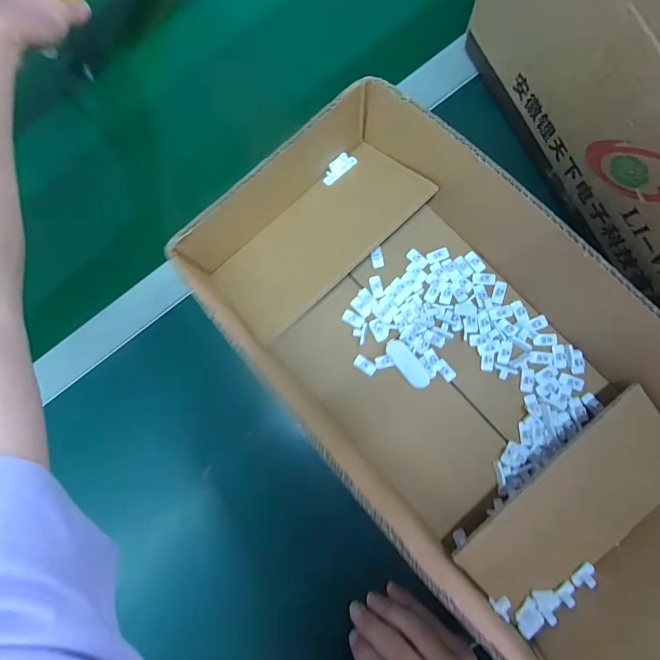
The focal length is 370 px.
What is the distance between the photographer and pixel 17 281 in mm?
235

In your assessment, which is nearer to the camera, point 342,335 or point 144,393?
point 342,335

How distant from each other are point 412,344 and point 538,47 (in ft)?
0.82

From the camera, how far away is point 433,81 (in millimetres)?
345

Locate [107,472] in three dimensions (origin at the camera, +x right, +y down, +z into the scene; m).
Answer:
(-0.208, 0.132, 0.358)

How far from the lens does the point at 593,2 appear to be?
7.87 inches

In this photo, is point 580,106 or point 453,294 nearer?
point 580,106

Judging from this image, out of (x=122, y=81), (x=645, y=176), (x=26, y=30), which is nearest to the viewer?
(x=645, y=176)

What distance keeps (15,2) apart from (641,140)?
0.48 m

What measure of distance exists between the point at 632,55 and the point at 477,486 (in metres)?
0.33

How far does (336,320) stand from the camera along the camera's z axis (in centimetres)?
33.7

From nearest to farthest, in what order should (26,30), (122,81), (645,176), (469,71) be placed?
(645,176) → (26,30) → (469,71) → (122,81)

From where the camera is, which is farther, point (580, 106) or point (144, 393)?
point (144, 393)

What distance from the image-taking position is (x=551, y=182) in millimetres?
320

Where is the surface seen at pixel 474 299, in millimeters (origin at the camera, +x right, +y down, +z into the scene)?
(131, -29, 325)

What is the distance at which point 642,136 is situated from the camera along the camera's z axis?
21.8 cm

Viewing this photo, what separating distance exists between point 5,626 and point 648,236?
0.40 meters

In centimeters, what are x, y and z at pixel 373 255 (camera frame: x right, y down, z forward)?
(4.1, -7.1, 33.7)

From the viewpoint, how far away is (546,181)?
32.3cm

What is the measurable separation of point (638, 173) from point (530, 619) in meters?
0.34

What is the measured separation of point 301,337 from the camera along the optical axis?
0.33 meters

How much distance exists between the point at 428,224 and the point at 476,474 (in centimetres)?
23.2

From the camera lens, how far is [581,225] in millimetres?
312
